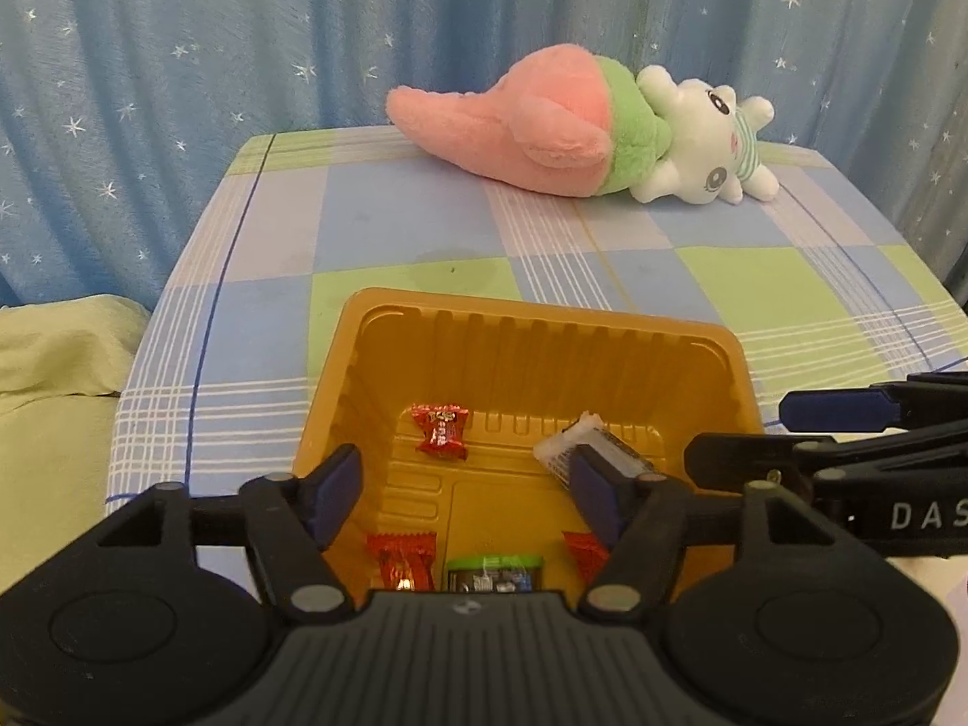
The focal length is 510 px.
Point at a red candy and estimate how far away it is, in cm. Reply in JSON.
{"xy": [440, 432], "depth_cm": 26.1}
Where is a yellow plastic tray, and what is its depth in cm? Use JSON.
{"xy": [533, 335], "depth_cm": 25.9}
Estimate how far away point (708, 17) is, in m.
0.548
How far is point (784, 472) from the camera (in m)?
0.128
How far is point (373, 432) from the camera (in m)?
0.250
